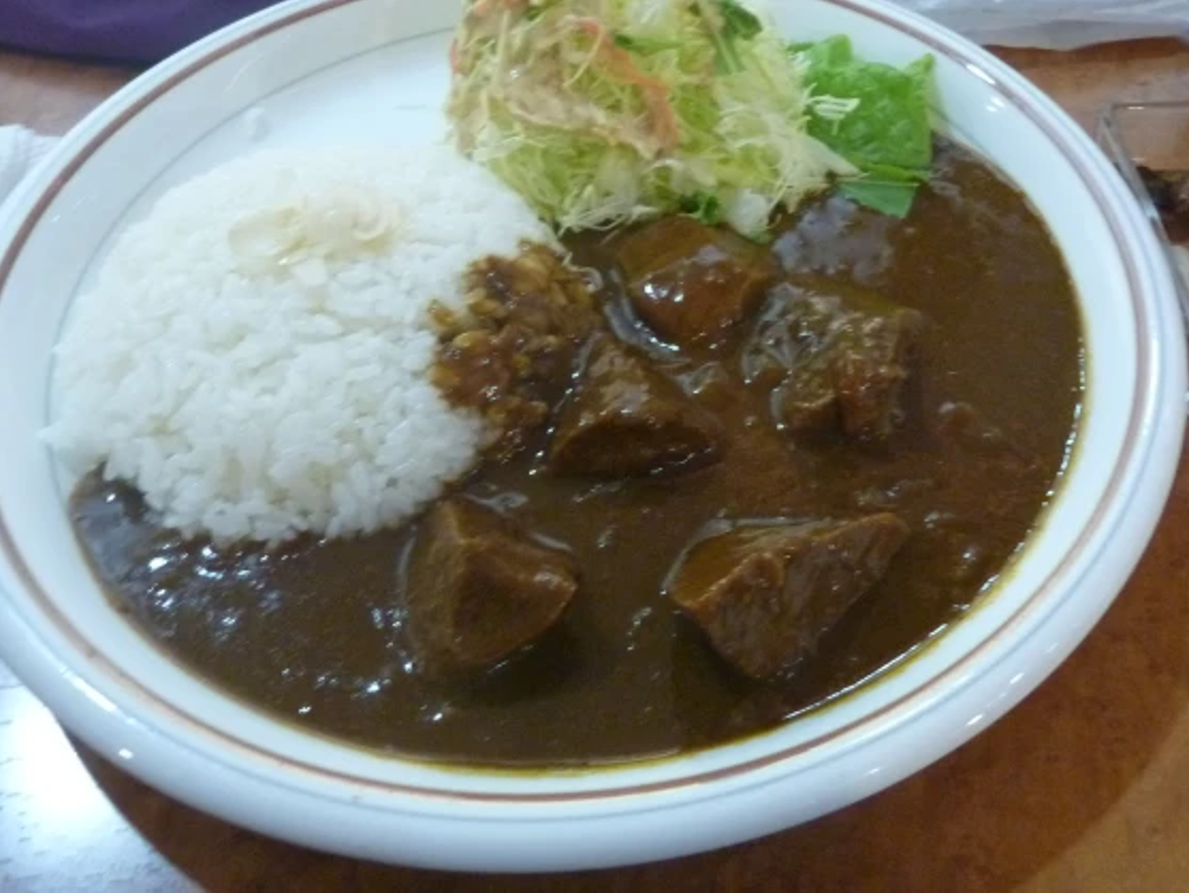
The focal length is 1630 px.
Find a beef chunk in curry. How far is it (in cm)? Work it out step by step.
Position in the image: (780, 584)
Edge pixels: (690, 618), (908, 533)
Apparent span = sqrt((908 - 690)^2 + (618 - 533)^2) = 234 px
Real span: about 4.7 cm
Distance = focal length * real span / apparent span = 1630 * 4.7 / 234 = 32.7 cm
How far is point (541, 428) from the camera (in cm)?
37.0
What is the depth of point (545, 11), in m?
0.418
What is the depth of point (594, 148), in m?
0.424
